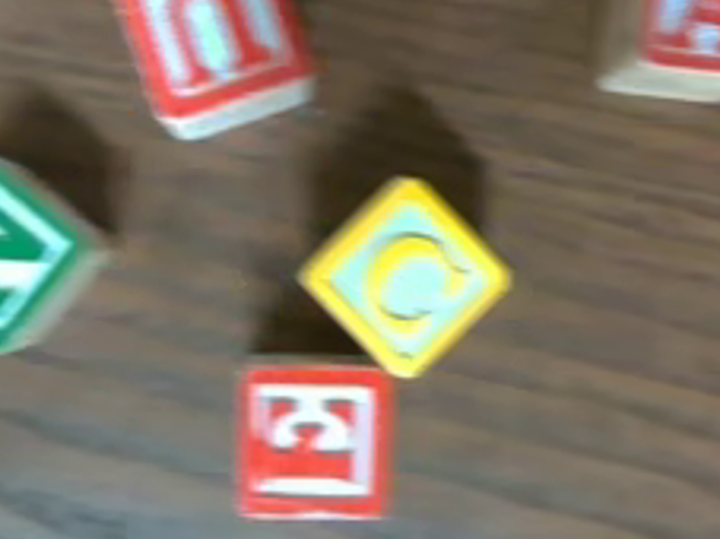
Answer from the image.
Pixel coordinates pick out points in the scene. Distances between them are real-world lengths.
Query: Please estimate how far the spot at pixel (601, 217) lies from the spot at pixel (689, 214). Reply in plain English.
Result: As the crow flies, the spot at pixel (601, 217) to the spot at pixel (689, 214) is 2.1 cm.
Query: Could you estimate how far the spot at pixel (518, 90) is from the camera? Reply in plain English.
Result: The image puts the spot at pixel (518, 90) at a depth of 23.4 cm.
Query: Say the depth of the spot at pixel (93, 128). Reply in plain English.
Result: The camera sees the spot at pixel (93, 128) at a depth of 22.8 cm.
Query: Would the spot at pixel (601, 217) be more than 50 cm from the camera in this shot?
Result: Nope
